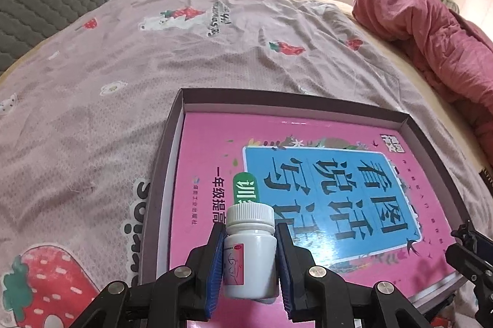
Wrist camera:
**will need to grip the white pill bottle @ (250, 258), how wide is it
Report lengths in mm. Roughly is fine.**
about 24 millimetres

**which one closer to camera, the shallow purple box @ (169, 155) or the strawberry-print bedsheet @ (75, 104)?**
the shallow purple box

